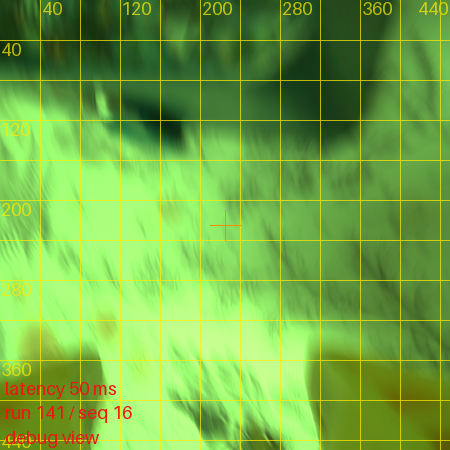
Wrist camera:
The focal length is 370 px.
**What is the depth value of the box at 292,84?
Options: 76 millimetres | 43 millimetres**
76 millimetres

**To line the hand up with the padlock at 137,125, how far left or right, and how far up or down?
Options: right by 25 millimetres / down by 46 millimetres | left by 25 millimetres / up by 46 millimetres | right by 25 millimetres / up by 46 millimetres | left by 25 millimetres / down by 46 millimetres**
left by 25 millimetres / up by 46 millimetres

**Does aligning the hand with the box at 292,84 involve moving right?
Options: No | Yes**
Yes

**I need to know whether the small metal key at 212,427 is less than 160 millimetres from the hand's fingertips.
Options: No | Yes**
Yes

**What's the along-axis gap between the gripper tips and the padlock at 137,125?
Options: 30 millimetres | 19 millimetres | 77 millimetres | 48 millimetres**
77 millimetres

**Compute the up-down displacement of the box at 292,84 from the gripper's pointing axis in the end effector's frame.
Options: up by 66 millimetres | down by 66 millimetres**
up by 66 millimetres

